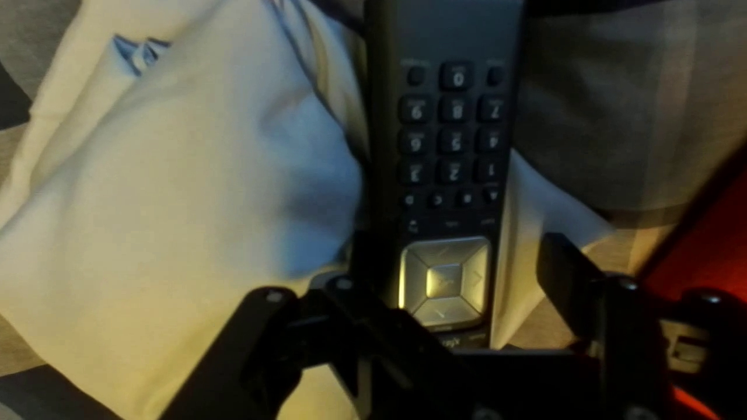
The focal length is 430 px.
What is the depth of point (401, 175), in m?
0.14
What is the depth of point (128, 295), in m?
0.13
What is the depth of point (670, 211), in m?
0.17
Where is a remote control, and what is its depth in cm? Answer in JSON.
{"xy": [444, 42], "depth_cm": 12.8}
